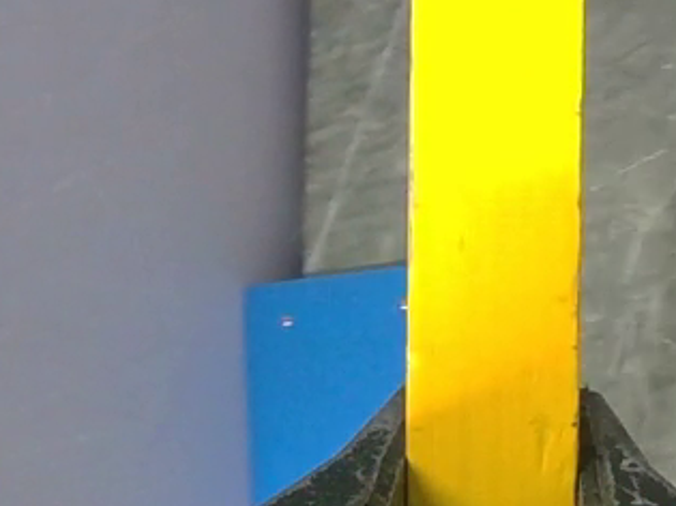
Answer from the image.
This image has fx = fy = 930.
Looking through the camera, the point at <400, 39> is about twenty-six inches away.
The point at <31, 76> appears at a camera distance of twenty-one inches.
Taking depth into account, the point at <383, 395> and the point at <200, 279> are five inches apart.
The point at <59, 324> and the point at <200, 279> differ in depth, and the closer of them is the point at <59, 324>.
In this image, the depth of the point at <9, 149> is roughly twenty inches.
